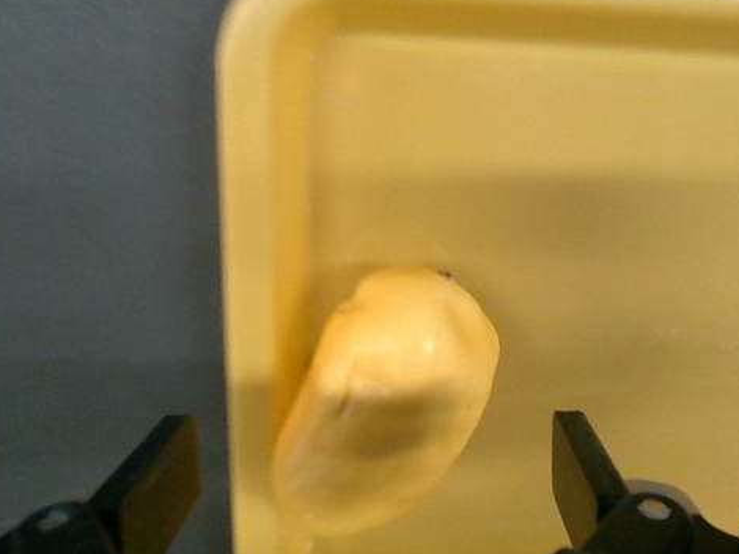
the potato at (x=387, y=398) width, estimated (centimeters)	6
